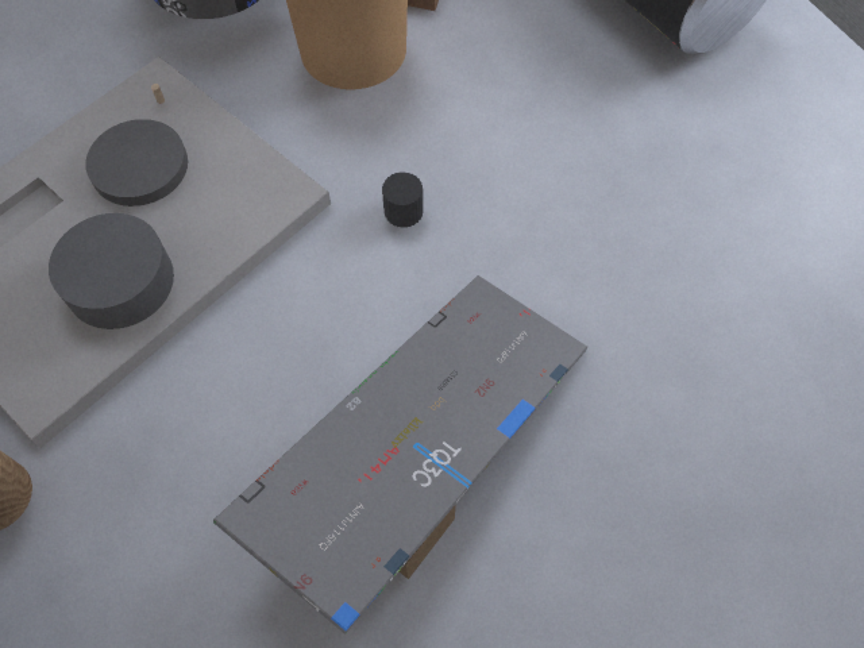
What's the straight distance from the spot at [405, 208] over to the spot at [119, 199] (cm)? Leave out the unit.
14
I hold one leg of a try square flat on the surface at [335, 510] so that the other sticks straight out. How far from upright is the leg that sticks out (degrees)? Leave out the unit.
16
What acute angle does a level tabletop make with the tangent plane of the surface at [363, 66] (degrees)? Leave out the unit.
87
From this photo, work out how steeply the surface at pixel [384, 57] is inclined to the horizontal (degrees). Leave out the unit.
87
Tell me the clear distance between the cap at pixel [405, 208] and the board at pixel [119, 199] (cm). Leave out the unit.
3
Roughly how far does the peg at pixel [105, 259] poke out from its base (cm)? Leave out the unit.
2
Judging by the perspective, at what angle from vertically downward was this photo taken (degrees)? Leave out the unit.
27
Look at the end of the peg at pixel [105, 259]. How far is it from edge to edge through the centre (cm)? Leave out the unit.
5
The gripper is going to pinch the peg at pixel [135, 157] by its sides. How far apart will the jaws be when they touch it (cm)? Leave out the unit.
5
